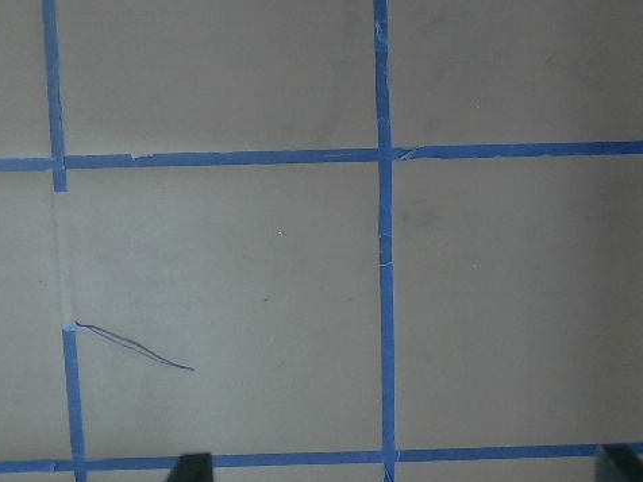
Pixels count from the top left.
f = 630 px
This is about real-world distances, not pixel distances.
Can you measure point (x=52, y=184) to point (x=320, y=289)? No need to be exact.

22 centimetres

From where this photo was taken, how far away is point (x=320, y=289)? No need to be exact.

49 centimetres

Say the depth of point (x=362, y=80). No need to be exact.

47 centimetres

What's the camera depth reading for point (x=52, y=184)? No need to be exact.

48 centimetres

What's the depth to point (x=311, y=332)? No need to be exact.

49 centimetres

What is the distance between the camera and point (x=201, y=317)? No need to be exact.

49 centimetres

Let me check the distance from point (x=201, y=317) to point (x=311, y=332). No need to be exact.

9 centimetres

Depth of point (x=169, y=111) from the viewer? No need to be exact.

47 centimetres

